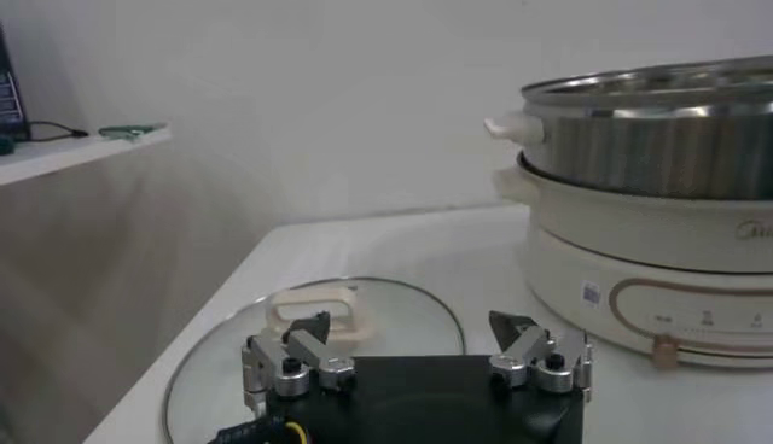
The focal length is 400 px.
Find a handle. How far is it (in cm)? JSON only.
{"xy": [516, 127], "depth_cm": 35.8}
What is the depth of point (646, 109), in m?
0.265
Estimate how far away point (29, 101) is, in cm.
71.5
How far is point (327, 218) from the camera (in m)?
0.759
